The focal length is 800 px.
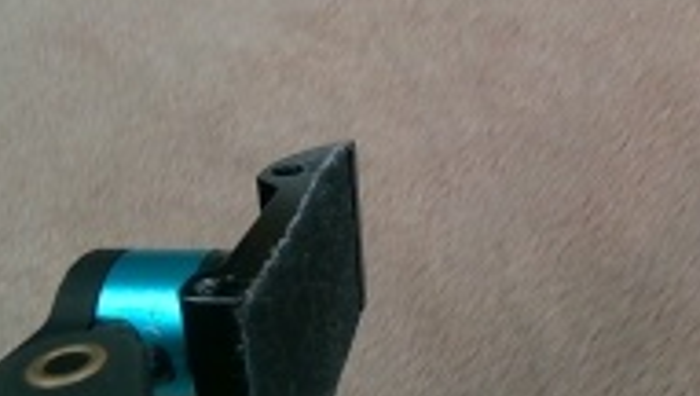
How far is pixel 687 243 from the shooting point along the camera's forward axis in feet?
0.57

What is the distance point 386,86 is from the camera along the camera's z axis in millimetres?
228

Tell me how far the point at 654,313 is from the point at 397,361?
0.06 metres

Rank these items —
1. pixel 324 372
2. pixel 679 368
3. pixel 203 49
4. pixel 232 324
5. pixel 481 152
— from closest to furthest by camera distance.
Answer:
pixel 232 324 → pixel 324 372 → pixel 679 368 → pixel 481 152 → pixel 203 49

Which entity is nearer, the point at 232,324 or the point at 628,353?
the point at 232,324

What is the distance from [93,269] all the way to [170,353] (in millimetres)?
13

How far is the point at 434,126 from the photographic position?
21.4cm

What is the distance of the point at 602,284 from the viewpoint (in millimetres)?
176

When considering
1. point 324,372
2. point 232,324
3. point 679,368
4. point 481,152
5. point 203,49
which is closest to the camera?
point 232,324

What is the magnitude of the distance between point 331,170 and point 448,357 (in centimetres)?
8.5

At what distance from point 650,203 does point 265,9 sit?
0.14 meters

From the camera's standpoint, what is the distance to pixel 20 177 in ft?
0.79

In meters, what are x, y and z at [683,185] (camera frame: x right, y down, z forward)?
(0.081, -0.003, 0.184)

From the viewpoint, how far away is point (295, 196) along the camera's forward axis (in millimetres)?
92

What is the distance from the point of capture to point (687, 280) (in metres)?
0.17

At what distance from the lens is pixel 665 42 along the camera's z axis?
21.1 cm

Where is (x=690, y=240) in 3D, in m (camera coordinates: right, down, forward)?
(0.079, 0.010, 0.176)

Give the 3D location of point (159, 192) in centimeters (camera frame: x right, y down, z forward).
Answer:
(-4.9, -0.2, 22.6)

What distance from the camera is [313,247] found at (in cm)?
9.1

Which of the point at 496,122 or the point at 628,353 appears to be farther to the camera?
the point at 496,122

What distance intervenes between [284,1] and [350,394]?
0.14m

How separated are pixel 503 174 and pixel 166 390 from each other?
0.13 m

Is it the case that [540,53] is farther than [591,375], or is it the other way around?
[540,53]
